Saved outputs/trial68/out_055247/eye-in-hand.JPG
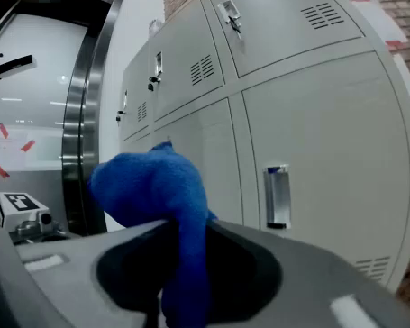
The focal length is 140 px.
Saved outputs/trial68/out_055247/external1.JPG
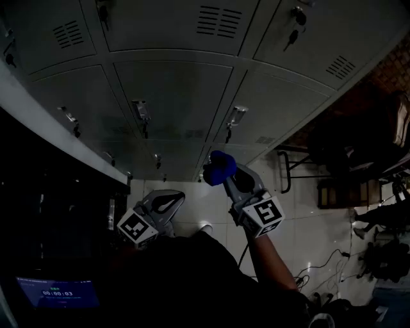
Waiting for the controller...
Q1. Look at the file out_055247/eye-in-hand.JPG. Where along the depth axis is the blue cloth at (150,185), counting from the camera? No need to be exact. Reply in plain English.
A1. The depth of the blue cloth at (150,185) is 10 cm.

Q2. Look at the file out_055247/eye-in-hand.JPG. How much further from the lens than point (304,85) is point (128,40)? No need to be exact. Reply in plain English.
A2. Along the optical axis, point (128,40) is offset behind point (304,85) by 44 cm.

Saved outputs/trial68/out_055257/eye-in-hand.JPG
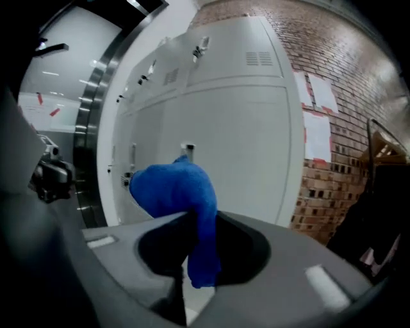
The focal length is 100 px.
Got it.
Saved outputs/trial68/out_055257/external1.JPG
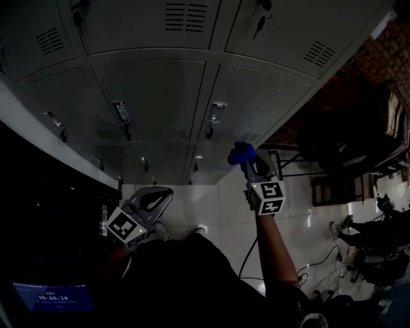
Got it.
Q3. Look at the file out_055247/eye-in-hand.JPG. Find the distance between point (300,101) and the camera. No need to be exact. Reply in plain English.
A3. The camera is separated from point (300,101) by 18 cm.

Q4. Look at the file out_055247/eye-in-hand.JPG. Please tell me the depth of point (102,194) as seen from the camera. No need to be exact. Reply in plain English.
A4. Relative to the camera, point (102,194) sits at a depth of 9 cm.

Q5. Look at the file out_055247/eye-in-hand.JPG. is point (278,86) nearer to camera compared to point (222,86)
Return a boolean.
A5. True

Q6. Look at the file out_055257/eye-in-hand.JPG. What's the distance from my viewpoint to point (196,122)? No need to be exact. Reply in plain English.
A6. Seen from the camera, point (196,122) lies at a depth of 23 cm.

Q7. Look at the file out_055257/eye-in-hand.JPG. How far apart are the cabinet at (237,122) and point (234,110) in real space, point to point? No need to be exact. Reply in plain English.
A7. The distance of the cabinet at (237,122) from point (234,110) is about 3 cm.

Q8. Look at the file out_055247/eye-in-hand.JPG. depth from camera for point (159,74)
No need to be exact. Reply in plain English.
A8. Point (159,74) has a depth from the camera of 39 cm.

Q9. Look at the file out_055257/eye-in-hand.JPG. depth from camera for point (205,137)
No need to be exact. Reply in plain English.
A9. The distance between the lens and point (205,137) is 22 cm.

